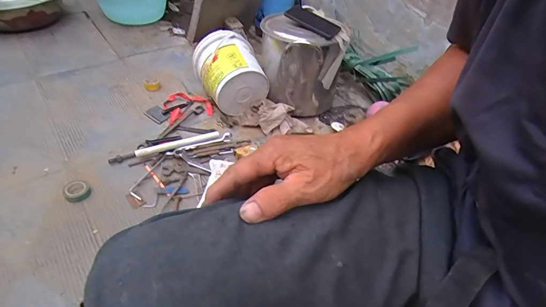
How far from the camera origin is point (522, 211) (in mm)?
201

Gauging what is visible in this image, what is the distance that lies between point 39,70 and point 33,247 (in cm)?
59.0

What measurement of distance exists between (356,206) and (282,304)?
99mm

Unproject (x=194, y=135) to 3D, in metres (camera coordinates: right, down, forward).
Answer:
(-0.228, -0.054, 0.969)

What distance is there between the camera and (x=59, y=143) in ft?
2.932

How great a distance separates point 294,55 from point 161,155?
48.6 cm

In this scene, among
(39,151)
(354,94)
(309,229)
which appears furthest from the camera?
(354,94)

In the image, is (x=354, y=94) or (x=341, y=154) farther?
(x=354, y=94)

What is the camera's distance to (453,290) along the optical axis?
9.87 inches

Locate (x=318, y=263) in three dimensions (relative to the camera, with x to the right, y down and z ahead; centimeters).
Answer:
(3.5, 8.4, 25.5)

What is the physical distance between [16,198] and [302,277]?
776 millimetres

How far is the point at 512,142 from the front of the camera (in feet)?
0.654

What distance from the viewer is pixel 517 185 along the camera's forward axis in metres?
0.199

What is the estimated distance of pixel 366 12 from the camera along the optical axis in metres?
1.152

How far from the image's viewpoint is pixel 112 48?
1.216m

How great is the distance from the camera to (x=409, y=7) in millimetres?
1045

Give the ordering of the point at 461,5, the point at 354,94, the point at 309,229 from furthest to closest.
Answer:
1. the point at 354,94
2. the point at 461,5
3. the point at 309,229

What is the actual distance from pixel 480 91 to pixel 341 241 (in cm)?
14.4

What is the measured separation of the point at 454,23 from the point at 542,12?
0.571ft

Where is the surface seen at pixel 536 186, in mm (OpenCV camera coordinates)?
(150, 19, 190)

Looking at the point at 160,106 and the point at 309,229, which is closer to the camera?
the point at 309,229

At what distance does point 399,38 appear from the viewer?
3.607 feet

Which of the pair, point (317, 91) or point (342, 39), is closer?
point (342, 39)
